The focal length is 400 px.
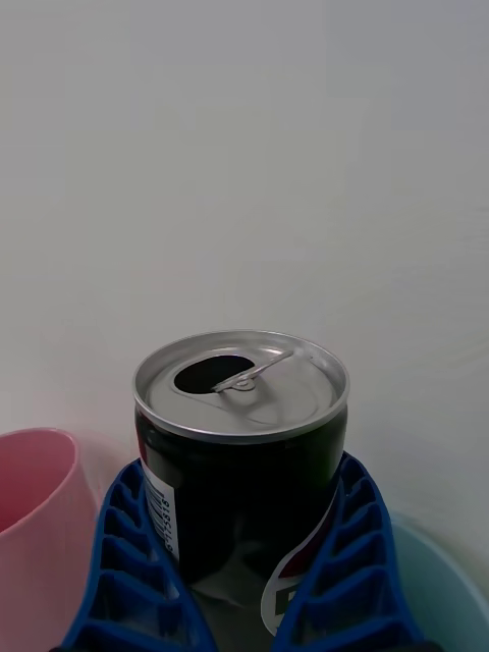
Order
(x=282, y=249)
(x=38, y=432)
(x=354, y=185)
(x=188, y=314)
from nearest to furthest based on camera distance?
(x=354, y=185) < (x=282, y=249) < (x=188, y=314) < (x=38, y=432)

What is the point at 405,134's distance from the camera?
6.88 inches

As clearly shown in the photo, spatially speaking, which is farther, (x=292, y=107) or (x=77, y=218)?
(x=77, y=218)

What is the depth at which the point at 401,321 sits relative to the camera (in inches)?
8.08

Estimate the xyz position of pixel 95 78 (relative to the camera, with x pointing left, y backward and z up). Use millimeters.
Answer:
(93, -255, 161)

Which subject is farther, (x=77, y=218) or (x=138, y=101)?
(x=77, y=218)

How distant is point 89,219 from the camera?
304 mm

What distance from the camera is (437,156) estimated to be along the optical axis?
17.1 centimetres

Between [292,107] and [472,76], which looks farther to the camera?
[292,107]

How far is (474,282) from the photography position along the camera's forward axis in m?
0.18

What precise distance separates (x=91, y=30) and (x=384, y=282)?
0.23 m

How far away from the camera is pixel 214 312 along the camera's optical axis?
10.65 inches

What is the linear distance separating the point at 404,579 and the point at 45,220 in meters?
0.37

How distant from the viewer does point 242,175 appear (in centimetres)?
22.4

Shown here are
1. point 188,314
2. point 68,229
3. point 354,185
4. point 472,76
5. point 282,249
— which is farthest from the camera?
point 68,229

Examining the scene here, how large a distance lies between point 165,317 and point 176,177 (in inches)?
3.94

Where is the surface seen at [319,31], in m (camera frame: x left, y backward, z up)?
(-0.036, -0.178, 0.134)

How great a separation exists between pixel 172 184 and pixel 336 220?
0.357ft

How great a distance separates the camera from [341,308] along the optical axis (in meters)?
0.22

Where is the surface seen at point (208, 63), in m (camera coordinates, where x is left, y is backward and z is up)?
(0.017, -0.211, 0.142)

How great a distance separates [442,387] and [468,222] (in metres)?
0.08

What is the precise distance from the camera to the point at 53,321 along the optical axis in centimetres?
38.2

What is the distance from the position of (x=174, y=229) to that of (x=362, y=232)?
0.405ft
